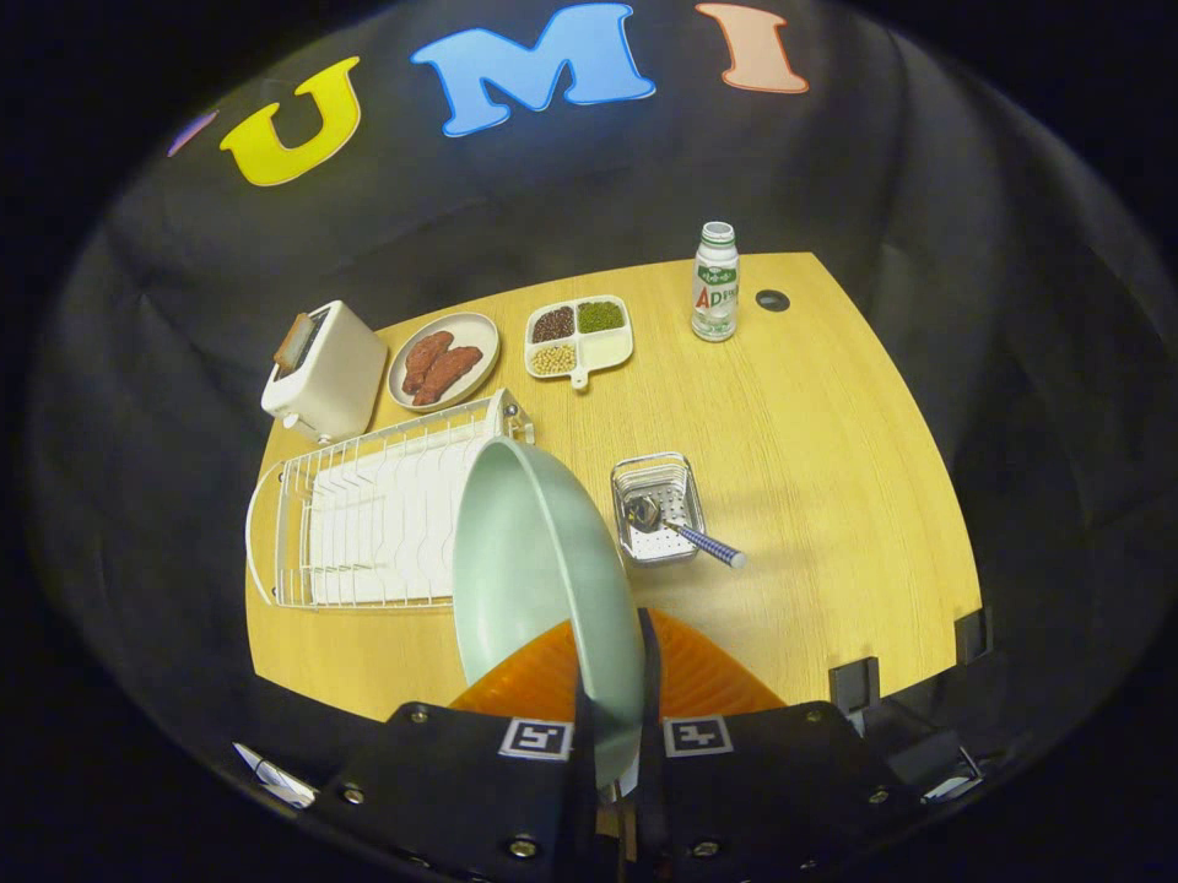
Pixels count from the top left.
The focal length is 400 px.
A pointer held at the bottle at (717, 285) should indicate the toaster. Which way in the image does it aim horizontally, right or left?
Answer:
left
After trading the spots of the bottle at (717, 285) and the toaster, which way would the toaster have moved in the picture, left or right?
Answer:
right
Which thirds line would the white dish rack at (368, 515) have to cross the centre of the frame to reach: right or left?
Answer:
right
